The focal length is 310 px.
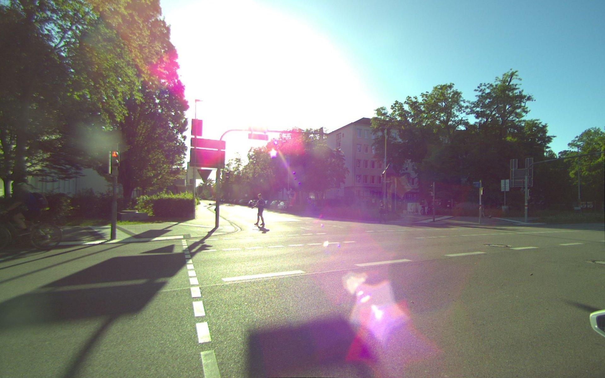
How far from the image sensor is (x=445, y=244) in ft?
30.9

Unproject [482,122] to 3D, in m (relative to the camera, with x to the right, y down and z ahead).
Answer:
(22.24, -8.30, 38.85)

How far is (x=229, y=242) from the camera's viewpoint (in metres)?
9.70

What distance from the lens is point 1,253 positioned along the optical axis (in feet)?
24.1

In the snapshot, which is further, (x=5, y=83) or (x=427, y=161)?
(x=427, y=161)

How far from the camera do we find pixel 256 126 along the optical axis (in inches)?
729

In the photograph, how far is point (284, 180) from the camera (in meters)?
68.7

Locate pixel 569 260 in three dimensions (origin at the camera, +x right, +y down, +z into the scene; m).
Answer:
(6.25, 1.57, 7.32)

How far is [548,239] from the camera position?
1118 cm

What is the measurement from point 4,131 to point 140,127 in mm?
11589

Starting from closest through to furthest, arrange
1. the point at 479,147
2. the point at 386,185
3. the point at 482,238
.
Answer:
the point at 482,238 → the point at 386,185 → the point at 479,147

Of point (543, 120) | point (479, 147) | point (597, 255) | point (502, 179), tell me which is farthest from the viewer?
point (543, 120)

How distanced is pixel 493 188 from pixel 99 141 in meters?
40.8

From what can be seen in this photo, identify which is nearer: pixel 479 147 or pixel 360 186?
pixel 479 147

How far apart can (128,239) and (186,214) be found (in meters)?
12.7

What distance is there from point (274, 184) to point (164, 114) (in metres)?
53.8

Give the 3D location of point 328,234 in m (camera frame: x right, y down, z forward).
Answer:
(0.94, 1.62, 12.13)

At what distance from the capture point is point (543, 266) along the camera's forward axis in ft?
21.8

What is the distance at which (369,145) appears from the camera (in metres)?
68.4

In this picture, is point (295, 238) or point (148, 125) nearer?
point (295, 238)

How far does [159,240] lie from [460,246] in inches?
370

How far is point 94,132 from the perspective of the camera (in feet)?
70.9

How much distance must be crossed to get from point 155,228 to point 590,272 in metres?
14.4
